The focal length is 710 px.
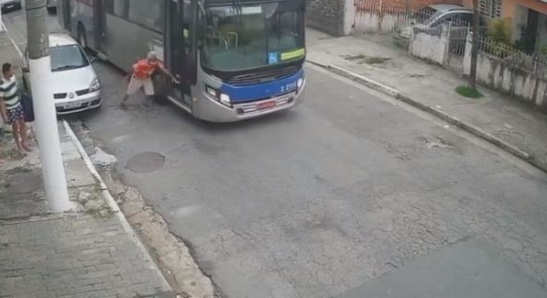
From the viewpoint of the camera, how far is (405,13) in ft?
74.2

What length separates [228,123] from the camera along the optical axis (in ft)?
46.6

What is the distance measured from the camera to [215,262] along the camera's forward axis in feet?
30.0

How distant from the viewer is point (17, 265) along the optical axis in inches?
343

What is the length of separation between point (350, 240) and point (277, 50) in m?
5.08

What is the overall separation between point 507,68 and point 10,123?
34.6ft

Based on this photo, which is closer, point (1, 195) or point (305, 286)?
point (305, 286)

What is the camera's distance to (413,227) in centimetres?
988

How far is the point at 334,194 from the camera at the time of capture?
10948 millimetres

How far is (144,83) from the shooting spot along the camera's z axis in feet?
48.7

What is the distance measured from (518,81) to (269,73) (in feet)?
19.0

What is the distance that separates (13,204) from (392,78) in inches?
403

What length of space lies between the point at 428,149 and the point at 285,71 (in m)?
3.09

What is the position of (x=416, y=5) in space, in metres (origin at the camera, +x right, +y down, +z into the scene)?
(4.73, -4.76, 23.74)

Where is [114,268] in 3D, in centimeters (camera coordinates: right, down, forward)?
(-198, 148, 876)

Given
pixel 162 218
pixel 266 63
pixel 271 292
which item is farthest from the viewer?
pixel 266 63

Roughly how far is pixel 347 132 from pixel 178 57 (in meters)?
3.64

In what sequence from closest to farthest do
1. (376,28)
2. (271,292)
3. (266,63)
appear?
(271,292)
(266,63)
(376,28)

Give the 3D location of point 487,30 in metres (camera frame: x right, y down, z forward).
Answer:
(5.28, -2.91, 17.72)

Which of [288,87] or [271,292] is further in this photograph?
[288,87]

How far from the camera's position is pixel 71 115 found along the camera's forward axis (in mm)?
14888

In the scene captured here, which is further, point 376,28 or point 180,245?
point 376,28

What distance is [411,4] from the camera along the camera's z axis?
77.7ft
